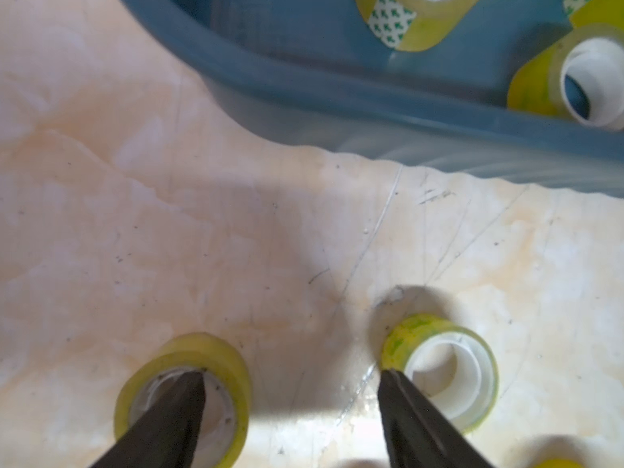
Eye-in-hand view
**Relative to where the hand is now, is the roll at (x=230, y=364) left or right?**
left

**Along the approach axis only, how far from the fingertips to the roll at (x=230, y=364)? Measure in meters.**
0.005 m

